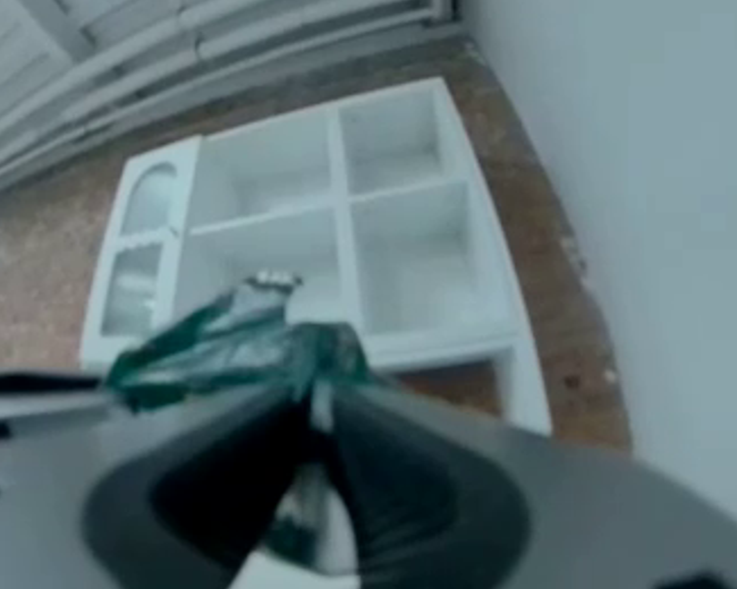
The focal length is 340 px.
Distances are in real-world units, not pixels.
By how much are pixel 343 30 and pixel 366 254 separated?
100.1 cm

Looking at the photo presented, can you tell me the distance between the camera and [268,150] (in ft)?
2.989

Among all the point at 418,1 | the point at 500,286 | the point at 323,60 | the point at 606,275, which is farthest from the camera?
the point at 323,60

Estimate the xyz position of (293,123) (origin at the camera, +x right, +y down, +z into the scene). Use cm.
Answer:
(-19.6, -46.2, 82.8)

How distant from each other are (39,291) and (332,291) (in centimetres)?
143.7

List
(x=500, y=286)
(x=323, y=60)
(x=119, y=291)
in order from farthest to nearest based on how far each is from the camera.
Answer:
1. (x=323, y=60)
2. (x=119, y=291)
3. (x=500, y=286)

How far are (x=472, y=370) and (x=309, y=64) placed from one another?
1389mm

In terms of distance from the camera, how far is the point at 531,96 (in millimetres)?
947

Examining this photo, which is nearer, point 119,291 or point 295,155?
point 119,291

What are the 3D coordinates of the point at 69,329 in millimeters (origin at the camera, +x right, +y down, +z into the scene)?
(-1180, 199, 1075)

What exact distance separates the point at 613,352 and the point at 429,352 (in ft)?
1.937

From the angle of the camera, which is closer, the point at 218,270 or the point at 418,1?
the point at 218,270

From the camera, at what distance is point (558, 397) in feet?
2.743

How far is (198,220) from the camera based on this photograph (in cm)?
79.8

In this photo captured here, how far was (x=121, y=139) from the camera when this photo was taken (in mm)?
1395

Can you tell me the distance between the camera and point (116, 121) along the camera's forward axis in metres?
1.336

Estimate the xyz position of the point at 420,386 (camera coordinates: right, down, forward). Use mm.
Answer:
(127, 222, 841)

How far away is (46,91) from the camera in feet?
3.259

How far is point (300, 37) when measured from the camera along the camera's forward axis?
1.144 meters

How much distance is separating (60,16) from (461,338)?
217.2cm

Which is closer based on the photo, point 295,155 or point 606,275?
point 606,275

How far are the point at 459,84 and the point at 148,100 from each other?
4.682ft

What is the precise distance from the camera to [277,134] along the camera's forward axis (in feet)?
2.810
